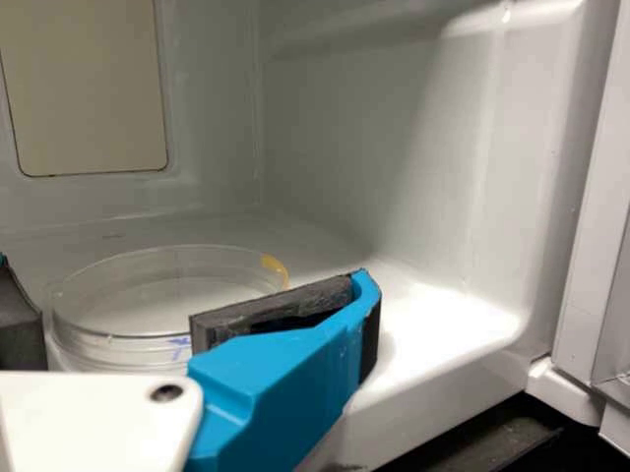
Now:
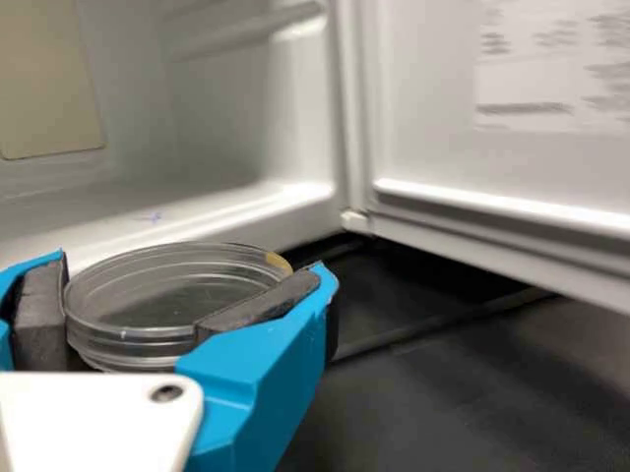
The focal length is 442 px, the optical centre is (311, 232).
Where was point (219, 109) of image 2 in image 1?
[328, 136]
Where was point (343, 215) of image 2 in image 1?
[531, 371]
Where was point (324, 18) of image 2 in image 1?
out of view
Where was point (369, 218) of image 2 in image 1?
[597, 403]
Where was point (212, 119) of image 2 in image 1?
[315, 148]
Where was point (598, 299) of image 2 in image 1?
out of view
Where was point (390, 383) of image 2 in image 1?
out of view
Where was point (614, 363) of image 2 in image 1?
out of view
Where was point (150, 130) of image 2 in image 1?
[230, 150]
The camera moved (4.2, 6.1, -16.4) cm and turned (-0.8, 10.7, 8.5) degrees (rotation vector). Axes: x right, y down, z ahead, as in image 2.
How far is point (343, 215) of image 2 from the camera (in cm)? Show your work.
Same point in image 1: (531, 371)
Lens distortion: small
With the camera's turn undone = (531, 371) rotated by (0.8, -10.7, -8.5) degrees = (451, 329)
Shift in y = 329 - 215 = 114 px
Pixels from centre = 329 - 232 = 97 px
Depth = (focal length × move down - pixels from centre × move ahead) / shift = (442 × 6.1 - 97 × (-16.4)) / 114 = (2696.2 - (-1590.8)) / 114 = 4287 / 114 = 37.6 cm
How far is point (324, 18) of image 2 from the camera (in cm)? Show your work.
Same point in image 1: out of view, so can't triangulate
Estimated depth ≈ 32.7 cm
